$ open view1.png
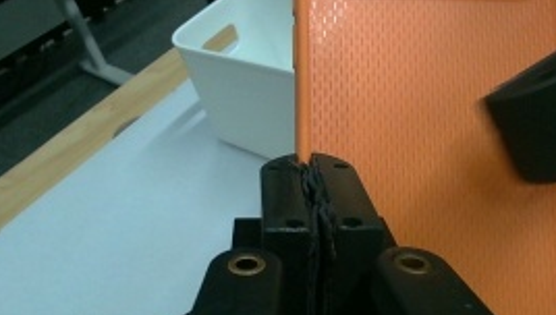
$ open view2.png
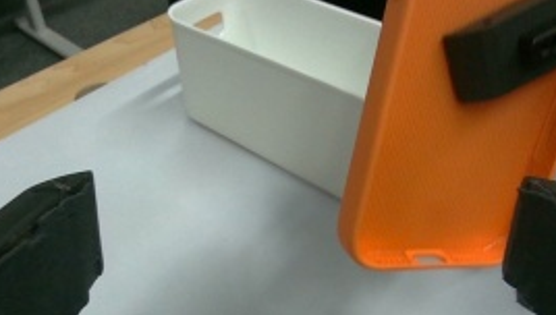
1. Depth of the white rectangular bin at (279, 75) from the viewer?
Approx. 29.2 cm
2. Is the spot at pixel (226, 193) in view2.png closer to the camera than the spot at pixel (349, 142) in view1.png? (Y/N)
N
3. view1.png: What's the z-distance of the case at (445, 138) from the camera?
Approx. 10.4 cm
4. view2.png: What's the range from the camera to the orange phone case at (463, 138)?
Approx. 14.7 cm
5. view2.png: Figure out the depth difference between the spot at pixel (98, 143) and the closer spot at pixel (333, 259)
Approx. 6.9 cm
